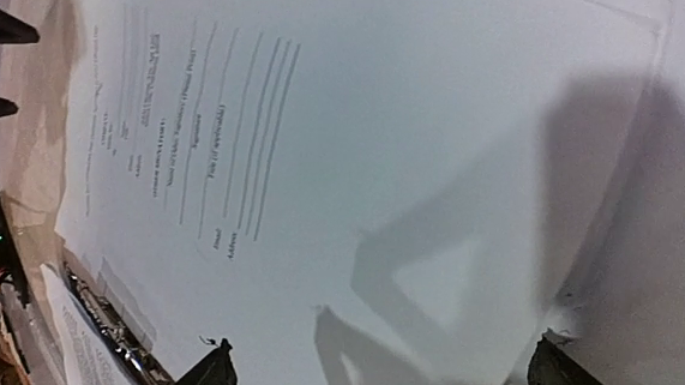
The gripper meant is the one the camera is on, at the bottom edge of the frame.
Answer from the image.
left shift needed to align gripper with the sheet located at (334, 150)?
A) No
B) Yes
B

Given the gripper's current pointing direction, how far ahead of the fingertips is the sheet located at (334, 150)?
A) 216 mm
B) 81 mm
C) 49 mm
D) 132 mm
C

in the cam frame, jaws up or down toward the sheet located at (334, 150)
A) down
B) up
B

